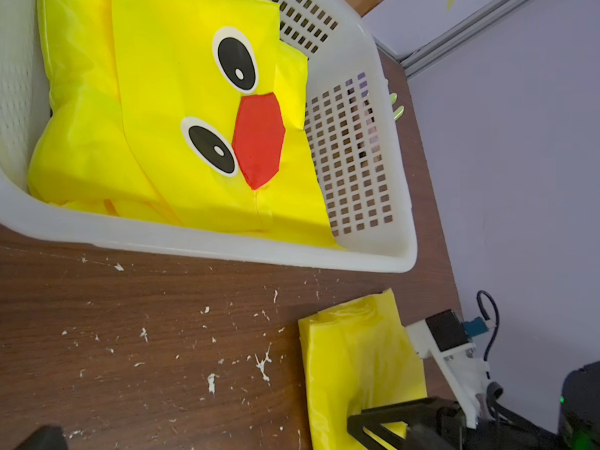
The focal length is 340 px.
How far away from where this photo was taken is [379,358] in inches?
16.77

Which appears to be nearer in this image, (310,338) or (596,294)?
(310,338)

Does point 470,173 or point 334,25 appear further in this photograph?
point 470,173

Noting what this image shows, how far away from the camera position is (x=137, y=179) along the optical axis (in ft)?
0.68

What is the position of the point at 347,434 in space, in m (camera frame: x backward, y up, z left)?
(-0.352, -0.201, -0.045)

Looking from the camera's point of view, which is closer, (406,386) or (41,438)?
(41,438)

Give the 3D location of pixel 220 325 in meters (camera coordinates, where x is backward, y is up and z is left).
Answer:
(-0.283, -0.082, 0.070)

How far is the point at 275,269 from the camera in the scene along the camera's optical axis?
13.88 inches

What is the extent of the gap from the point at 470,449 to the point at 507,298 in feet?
1.51

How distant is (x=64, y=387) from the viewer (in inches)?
7.14

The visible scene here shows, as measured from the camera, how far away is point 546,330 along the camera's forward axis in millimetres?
650

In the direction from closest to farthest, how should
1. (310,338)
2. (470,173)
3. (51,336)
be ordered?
1. (51,336)
2. (310,338)
3. (470,173)

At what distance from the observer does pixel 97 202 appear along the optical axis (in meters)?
0.19

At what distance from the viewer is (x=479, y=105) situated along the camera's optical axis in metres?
0.76

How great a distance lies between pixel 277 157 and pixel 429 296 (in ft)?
1.33

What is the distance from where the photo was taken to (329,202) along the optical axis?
0.40 m

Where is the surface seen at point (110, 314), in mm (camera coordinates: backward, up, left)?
(-214, -59, 134)

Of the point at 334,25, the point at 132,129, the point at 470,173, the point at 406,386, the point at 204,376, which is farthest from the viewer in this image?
the point at 470,173

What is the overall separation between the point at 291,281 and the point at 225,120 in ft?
0.56

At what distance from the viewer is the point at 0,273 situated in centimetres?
17.1

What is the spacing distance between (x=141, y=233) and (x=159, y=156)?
4.28 inches

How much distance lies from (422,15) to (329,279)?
59.8 centimetres

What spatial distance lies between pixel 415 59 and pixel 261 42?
0.59m
